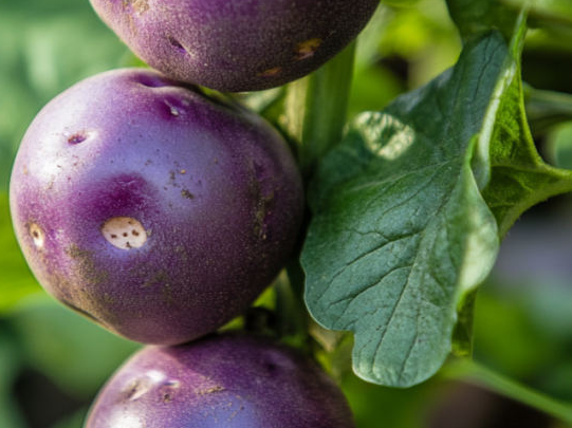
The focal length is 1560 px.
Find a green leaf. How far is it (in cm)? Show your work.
Location: (408, 220)
Edge pixels: (360, 375), (471, 41)
Size in the image = sqrt((471 - 360)^2 + (375 - 41)^2) = 352 px
Actual size: about 6.4 cm
Distance from the camera = focal length * actual size / size in the image = 1560 * 6.4 / 352 = 28.4 cm
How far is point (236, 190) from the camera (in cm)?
28.4
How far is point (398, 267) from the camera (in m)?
0.281
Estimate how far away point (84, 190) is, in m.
0.280
